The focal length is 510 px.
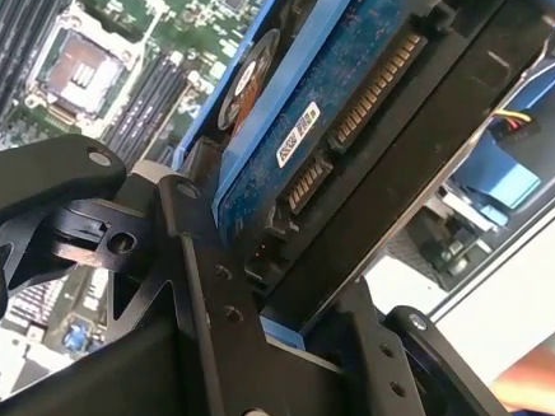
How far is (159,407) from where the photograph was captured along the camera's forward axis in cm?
6.9

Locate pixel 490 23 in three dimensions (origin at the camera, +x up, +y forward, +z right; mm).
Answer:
(31, 89, 36)

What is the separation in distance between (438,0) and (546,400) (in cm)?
85.7

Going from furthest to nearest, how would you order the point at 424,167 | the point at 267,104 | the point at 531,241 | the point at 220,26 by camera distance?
the point at 220,26 → the point at 531,241 → the point at 267,104 → the point at 424,167

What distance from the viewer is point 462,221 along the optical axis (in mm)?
394

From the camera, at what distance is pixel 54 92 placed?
434mm

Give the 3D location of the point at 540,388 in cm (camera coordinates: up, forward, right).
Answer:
(-27.1, 78.9, 39.2)

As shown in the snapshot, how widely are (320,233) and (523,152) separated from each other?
325 millimetres

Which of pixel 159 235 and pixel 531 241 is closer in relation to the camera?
pixel 159 235

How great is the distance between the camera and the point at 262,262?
0.370 ft

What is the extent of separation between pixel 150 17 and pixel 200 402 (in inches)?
15.87

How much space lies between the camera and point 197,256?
0.093 metres

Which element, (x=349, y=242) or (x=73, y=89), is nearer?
(x=349, y=242)

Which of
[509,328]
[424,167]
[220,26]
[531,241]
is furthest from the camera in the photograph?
[509,328]

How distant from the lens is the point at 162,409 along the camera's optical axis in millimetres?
70

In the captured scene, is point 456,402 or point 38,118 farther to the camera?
point 38,118

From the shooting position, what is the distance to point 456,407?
10.5 centimetres

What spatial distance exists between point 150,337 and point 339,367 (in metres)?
0.039

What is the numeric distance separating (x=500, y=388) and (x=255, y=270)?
32.20 inches

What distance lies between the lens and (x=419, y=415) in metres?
0.088

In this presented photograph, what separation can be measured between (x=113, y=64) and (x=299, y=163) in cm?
37.0

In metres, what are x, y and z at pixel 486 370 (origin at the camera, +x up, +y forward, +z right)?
(-0.223, 0.713, 0.284)

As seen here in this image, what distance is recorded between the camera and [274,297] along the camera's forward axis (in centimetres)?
11.5
